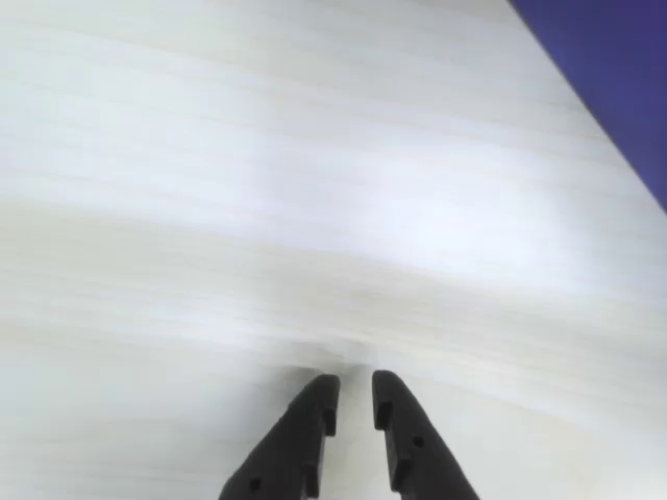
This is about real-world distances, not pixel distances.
Operator: I'd like to know the distance between pixel (533, 336) and pixel (232, 41). Reply in plain English.
Robot: It's about 148 mm.
Operator: How far is pixel (296, 88) from pixel (80, 275)? Reply in plain English.
Robot: Estimated: 99 mm.
Operator: Estimate the camera's range to pixel (296, 88). Reply in plain English.
Robot: That's 126 mm.
Operator: How far is pixel (80, 275) from where the picture was taken? Reply in plain English.
Robot: Estimated at 126 mm.
Operator: depth from camera for pixel (533, 336)
Reply in plain English.
Robot: Close to 130 mm.
Operator: Give me the depth of pixel (611, 252). Reply in plain English.
Robot: Maybe 130 mm.
